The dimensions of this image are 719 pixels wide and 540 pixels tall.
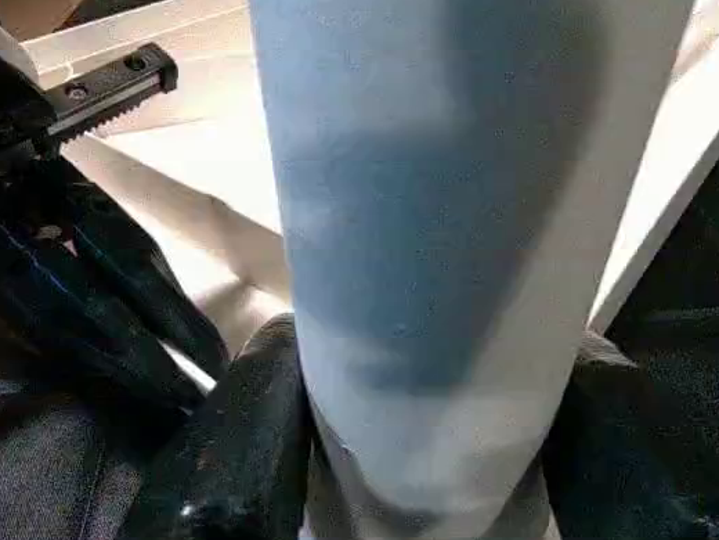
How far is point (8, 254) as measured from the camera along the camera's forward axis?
0.535ft

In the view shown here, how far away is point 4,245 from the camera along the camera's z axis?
0.163 meters

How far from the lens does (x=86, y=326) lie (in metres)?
0.167

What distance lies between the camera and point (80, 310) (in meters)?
0.166

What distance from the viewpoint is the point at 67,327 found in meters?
0.168

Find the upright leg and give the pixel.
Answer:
[439, 226]

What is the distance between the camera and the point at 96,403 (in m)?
0.203

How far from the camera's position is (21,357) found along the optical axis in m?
0.223

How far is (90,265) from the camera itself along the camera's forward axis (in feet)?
0.573
